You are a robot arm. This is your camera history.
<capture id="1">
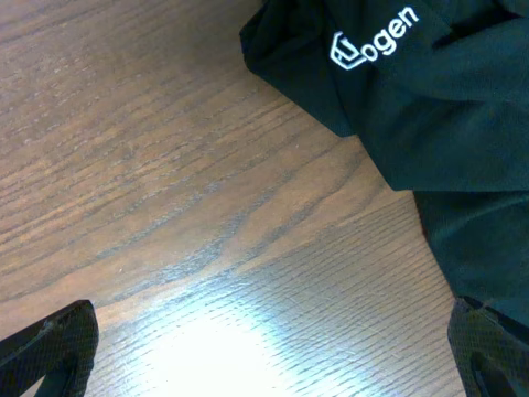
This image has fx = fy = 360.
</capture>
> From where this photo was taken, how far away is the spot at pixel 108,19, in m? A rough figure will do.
0.23 m from the camera.
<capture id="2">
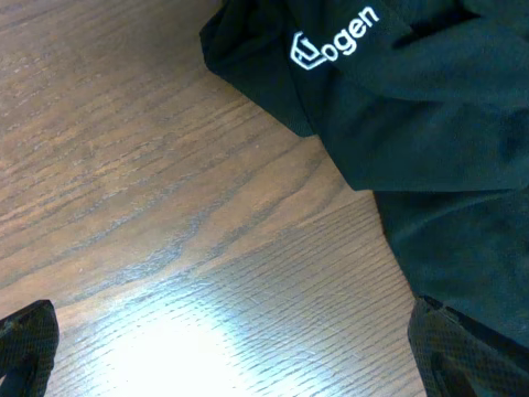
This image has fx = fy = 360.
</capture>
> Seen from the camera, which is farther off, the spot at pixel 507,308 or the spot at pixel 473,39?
I think the spot at pixel 507,308.
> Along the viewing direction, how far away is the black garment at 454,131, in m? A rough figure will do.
Looks like 0.22 m.
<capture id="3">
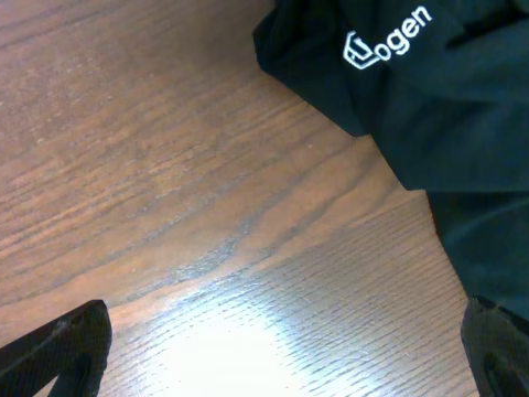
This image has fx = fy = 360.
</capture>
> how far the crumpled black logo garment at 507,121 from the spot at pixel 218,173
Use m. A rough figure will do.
Close to 0.18 m.
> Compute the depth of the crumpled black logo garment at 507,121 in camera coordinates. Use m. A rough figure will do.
Maybe 0.20 m.
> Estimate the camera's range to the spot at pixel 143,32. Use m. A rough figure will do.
Somewhere near 0.23 m.
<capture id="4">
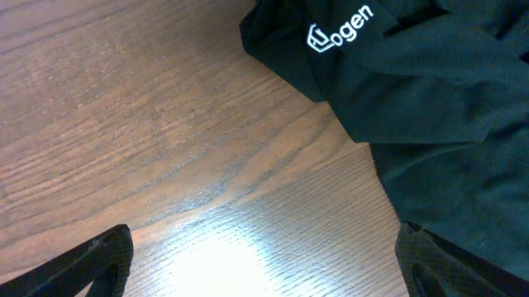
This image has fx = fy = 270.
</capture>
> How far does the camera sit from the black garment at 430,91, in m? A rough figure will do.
Looks like 0.21 m.
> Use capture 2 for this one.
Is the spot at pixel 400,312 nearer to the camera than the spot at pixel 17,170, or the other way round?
Going with the spot at pixel 17,170.
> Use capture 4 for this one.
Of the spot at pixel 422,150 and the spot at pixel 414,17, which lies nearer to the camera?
It's the spot at pixel 414,17.
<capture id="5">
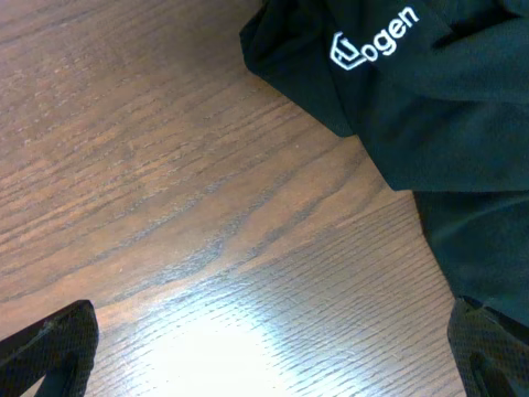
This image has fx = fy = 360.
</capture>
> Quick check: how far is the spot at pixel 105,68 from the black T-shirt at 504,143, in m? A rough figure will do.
approx 0.25 m
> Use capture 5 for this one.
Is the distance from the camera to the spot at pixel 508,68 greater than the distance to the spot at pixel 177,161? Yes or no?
No
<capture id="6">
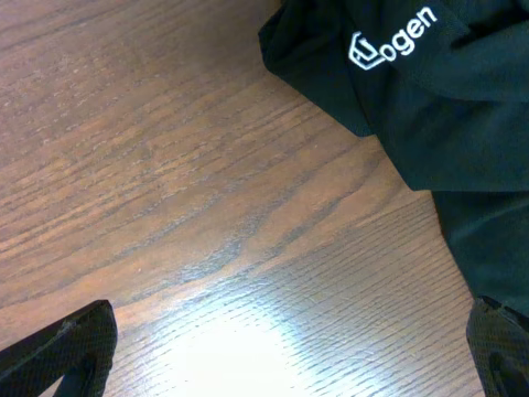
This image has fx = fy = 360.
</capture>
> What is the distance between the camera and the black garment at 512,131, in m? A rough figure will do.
Somewhere near 0.20 m.
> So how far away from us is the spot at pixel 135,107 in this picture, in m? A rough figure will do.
The depth is 0.23 m.
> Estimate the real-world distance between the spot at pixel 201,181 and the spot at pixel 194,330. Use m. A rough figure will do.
About 0.10 m.
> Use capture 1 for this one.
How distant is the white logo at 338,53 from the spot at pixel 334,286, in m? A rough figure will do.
It's about 0.15 m.
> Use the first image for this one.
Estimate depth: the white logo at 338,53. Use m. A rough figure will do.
It's roughly 0.20 m from the lens.
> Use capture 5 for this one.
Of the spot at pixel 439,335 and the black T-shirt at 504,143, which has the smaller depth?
The black T-shirt at 504,143 is closer to the camera.
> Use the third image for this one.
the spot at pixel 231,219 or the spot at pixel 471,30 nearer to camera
Looks like the spot at pixel 471,30.
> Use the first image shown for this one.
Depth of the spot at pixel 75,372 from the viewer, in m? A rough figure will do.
The camera is 0.09 m from the spot at pixel 75,372.
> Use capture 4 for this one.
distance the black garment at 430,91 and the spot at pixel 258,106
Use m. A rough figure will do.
About 0.14 m apart.
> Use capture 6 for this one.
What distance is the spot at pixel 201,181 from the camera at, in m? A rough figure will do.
Close to 0.24 m.
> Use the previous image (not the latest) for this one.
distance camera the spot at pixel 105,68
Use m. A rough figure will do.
0.23 m or so.
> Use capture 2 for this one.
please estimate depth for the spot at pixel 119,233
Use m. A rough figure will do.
It's roughly 0.23 m from the lens.
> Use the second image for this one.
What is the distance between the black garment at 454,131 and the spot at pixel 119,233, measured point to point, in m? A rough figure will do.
Roughly 0.21 m.
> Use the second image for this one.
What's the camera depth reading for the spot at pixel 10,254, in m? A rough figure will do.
Maybe 0.21 m.
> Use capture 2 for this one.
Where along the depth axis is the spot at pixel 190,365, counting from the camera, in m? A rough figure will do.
Somewhere near 0.24 m.
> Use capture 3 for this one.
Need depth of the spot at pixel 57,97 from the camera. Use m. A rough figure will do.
Around 0.23 m.
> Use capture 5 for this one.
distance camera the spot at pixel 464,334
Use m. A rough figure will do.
Its depth is about 0.09 m.
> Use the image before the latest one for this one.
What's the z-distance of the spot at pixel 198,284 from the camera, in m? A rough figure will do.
Its depth is about 0.24 m.
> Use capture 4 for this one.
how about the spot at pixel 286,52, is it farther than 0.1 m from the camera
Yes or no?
Yes
